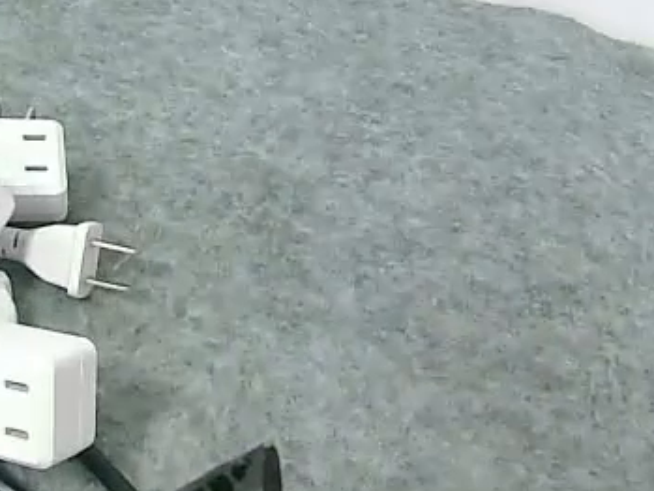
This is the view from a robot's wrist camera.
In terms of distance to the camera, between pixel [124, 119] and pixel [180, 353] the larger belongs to pixel [124, 119].
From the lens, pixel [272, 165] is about 32.8 centimetres away.
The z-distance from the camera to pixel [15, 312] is 26.4 centimetres.
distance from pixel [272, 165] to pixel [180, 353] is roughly 9.3 centimetres
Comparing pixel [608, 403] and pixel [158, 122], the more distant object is pixel [158, 122].
